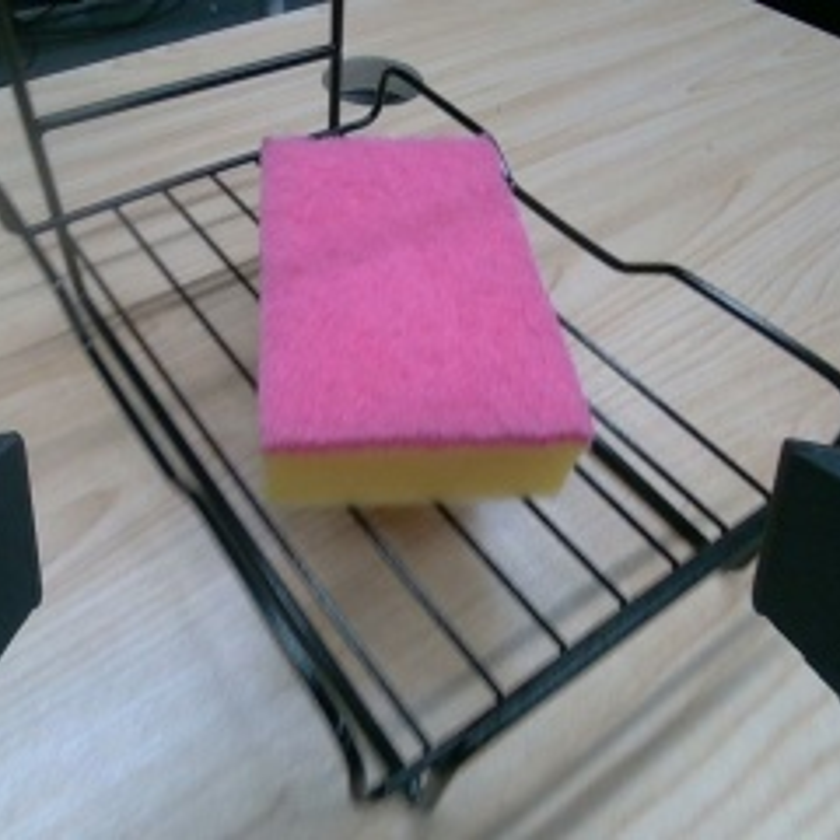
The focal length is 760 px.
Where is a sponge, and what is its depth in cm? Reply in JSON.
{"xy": [421, 400], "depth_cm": 15.7}
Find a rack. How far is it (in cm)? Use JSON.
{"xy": [442, 607], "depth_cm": 19.7}
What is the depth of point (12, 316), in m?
0.260
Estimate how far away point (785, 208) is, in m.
0.315
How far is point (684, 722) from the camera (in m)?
0.180
